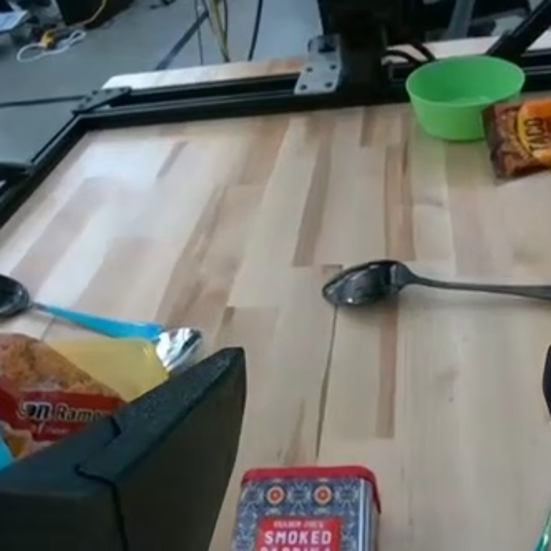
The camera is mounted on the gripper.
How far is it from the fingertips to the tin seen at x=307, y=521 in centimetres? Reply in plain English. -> Straight-line range from the fingertips to the tin seen at x=307, y=521: 15.5 cm.
